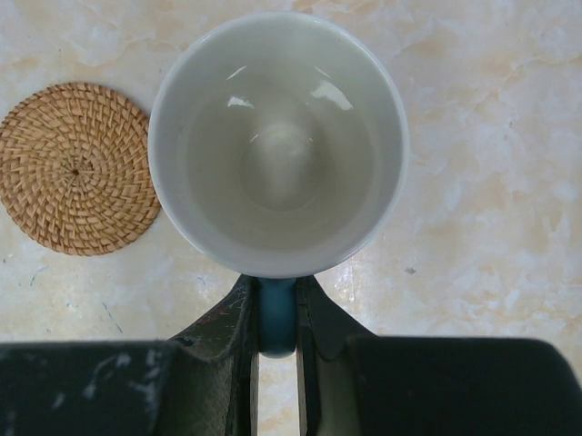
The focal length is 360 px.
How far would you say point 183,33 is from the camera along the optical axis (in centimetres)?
21.5

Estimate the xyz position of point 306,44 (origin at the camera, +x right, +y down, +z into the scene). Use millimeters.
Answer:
(5, -54, 108)

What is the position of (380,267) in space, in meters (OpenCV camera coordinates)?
(0.060, 0.031, 0.237)

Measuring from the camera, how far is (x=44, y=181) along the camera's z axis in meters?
0.219

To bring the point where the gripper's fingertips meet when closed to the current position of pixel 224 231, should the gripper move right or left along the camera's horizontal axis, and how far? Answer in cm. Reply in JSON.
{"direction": "left", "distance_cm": 1.9}

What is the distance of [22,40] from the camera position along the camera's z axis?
213 mm

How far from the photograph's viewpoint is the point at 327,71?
0.378ft

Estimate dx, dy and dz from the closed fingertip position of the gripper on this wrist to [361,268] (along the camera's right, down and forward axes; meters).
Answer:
(0.050, 0.011, 0.087)

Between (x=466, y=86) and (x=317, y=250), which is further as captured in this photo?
(x=466, y=86)

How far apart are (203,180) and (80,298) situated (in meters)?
0.166

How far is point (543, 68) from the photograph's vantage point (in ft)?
0.736

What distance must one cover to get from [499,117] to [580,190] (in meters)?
0.075

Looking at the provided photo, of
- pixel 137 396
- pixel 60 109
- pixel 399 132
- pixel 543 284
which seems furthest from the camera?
pixel 543 284

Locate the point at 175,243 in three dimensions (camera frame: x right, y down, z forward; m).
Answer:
(-0.074, 0.015, 0.231)

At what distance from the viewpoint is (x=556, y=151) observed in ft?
0.757

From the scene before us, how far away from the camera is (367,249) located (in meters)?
0.235

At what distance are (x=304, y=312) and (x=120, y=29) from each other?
0.214 m

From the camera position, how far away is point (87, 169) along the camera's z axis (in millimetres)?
220

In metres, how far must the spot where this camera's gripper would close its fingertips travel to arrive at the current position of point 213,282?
0.100

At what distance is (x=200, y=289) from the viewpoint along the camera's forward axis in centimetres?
23.5

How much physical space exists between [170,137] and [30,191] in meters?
0.166

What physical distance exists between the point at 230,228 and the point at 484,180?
0.185 metres

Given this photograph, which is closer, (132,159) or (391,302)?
(132,159)

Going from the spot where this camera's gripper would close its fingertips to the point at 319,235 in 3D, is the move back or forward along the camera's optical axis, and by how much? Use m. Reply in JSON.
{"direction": "back", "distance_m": 0.024}

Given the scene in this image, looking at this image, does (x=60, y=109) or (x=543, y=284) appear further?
(x=543, y=284)

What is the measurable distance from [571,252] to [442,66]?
0.153m

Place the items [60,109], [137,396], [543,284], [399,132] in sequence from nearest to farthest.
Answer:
[137,396], [399,132], [60,109], [543,284]
